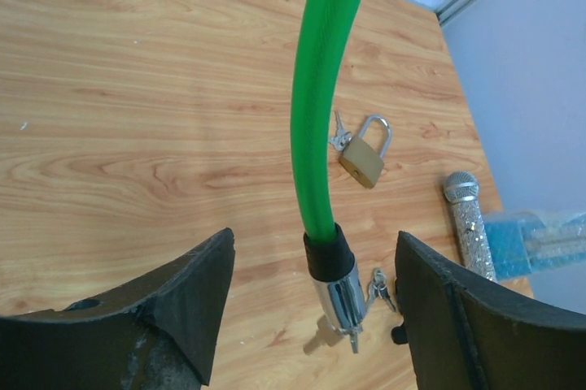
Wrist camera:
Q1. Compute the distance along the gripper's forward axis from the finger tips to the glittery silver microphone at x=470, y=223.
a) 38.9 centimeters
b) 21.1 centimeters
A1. b

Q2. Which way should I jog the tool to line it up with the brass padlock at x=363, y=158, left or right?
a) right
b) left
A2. a

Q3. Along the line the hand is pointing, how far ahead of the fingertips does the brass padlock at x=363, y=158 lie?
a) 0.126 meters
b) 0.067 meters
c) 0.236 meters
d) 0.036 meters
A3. c

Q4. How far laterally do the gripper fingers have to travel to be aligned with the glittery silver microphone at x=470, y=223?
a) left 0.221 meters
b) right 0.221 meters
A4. b

